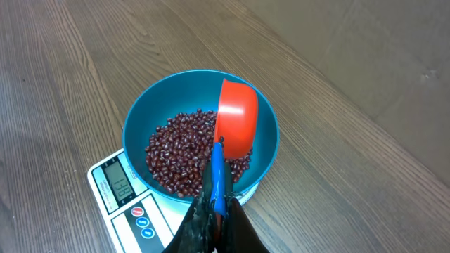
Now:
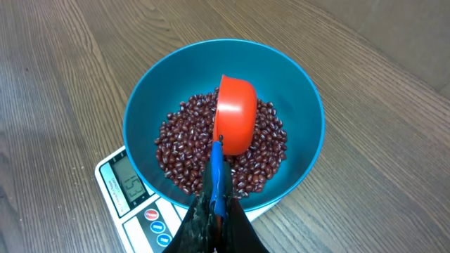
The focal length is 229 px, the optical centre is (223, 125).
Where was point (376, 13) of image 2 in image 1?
[329, 55]
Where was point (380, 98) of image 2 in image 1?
[330, 122]
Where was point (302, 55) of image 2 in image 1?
[271, 84]
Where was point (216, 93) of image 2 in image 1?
[198, 112]
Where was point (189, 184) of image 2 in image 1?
[172, 185]
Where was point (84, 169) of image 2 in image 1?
[76, 172]
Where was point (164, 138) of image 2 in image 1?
[153, 147]
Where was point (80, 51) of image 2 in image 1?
[76, 67]
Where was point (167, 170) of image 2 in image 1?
[155, 173]
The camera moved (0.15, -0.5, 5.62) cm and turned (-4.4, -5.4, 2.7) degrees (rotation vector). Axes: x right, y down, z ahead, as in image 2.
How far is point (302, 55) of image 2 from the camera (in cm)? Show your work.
Same point in image 1: (271, 84)
Lens distortion: small
Without the rotation = (271, 84) rotated by (4.4, 5.4, -2.7) degrees = (293, 61)
Shift in x = 293 - 302 = -9 px, too small to triangulate
Depth ≈ 35.7 cm
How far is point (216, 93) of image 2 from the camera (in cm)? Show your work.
Same point in image 1: (198, 112)
Lens distortion: small
Without the rotation = (198, 112) rotated by (4.4, 5.4, -2.7) degrees = (219, 95)
Shift in x = 219 - 216 = 3 px, too small to triangulate
Depth ≈ 26.9 cm
